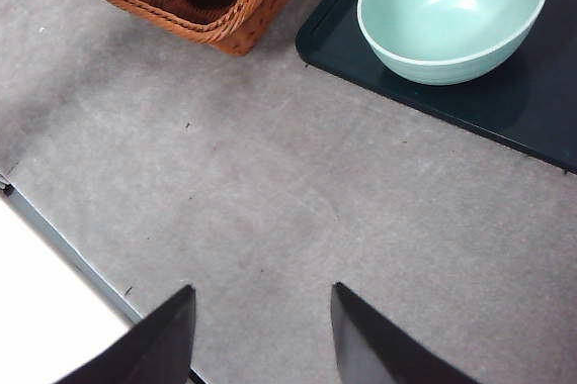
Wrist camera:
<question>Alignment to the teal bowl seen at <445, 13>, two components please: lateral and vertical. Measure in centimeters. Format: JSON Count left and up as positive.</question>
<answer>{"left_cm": -14.6, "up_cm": 7.1}</answer>
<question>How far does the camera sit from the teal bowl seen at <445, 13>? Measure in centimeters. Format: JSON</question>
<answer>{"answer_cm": 36.3}</answer>
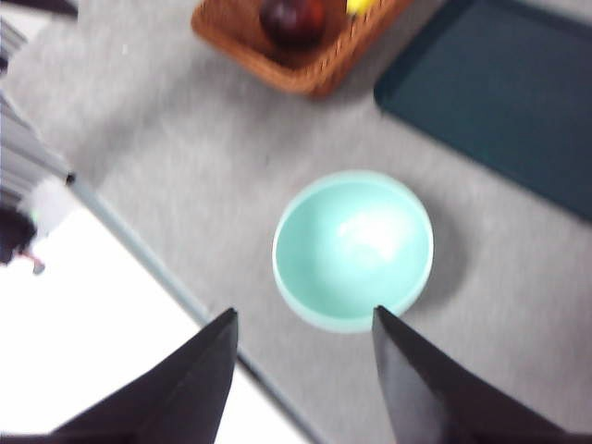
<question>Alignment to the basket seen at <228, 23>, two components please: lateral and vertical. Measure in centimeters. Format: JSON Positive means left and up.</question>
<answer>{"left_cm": 8.3, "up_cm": 10.8}</answer>
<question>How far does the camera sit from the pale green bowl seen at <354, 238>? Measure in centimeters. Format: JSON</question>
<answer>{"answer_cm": 36.3}</answer>
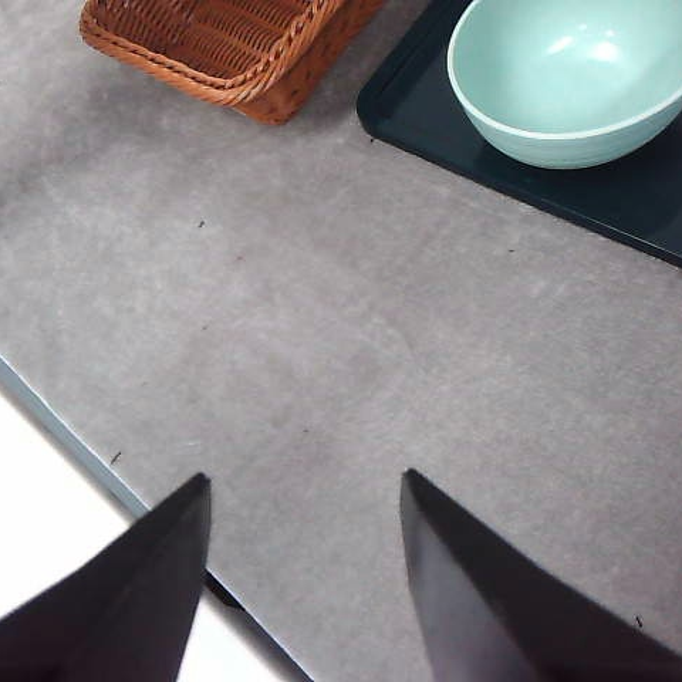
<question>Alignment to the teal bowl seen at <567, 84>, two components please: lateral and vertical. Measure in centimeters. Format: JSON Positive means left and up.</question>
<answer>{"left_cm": -14.6, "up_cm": 7.5}</answer>
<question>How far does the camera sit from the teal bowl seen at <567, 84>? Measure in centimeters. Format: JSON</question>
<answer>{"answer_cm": 35.7}</answer>
